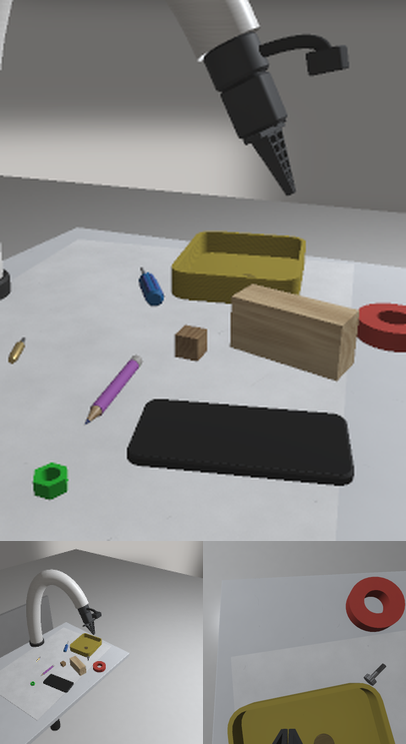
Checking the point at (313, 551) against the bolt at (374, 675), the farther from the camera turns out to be the point at (313, 551).
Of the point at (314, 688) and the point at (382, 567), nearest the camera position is the point at (314, 688).
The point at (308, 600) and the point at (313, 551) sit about 123.0 centimeters from each other.
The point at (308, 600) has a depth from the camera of 25.3 centimeters.
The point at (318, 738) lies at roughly 20.9 centimeters from the camera.
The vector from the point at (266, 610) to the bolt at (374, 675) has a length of 16.5 centimeters.
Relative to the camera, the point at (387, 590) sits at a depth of 23.6 centimeters.
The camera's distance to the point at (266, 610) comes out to 25.0 centimeters.
